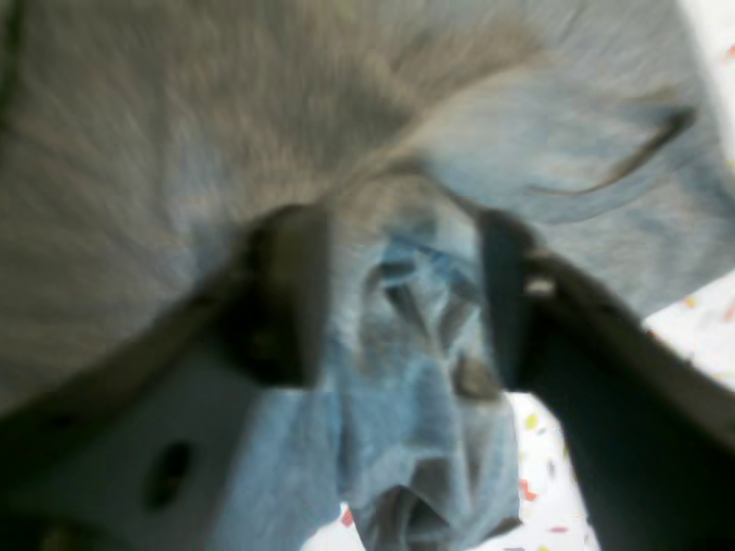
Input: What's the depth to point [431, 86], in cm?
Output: About 18.5 centimetres.
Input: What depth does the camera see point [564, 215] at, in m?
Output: About 0.201 metres.
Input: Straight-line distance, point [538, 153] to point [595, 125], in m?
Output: About 0.034 metres.
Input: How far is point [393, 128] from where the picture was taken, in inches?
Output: About 7.2 inches.
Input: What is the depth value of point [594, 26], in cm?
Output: About 19.1 centimetres.
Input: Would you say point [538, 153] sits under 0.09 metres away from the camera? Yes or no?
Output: No.
